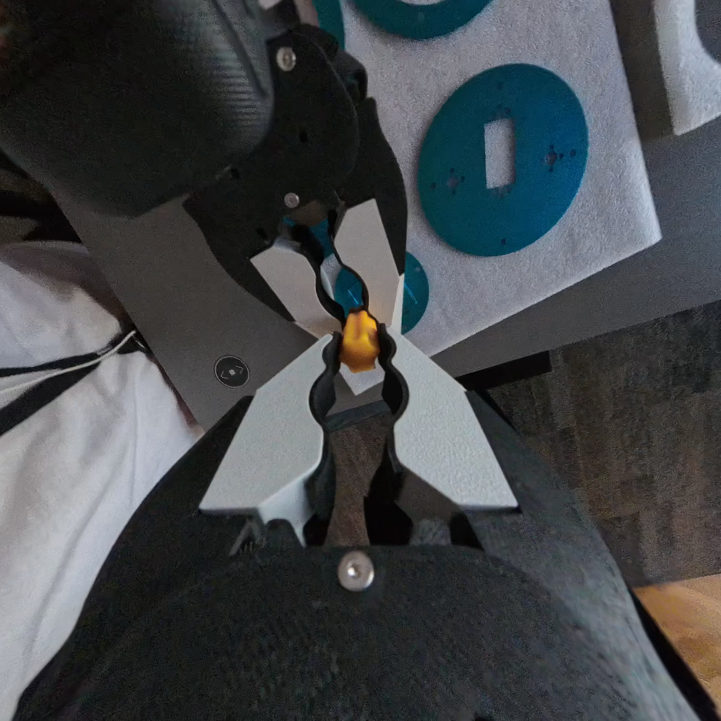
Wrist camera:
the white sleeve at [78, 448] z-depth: 0.226 meters.
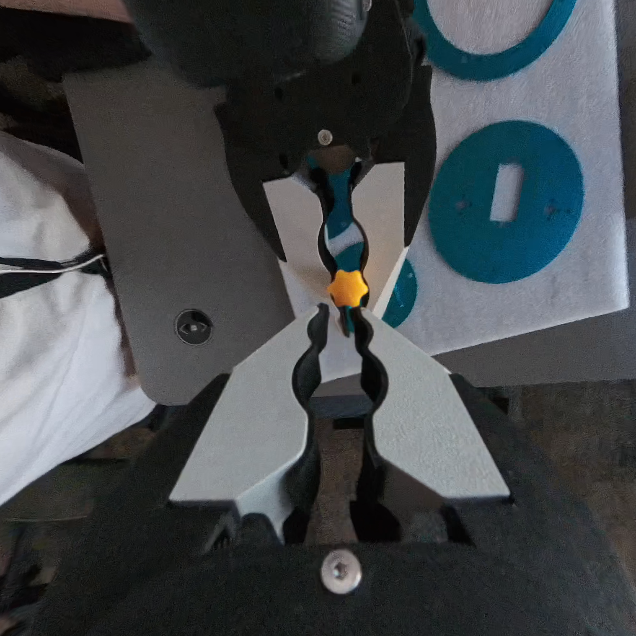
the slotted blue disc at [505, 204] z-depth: 0.262 meters.
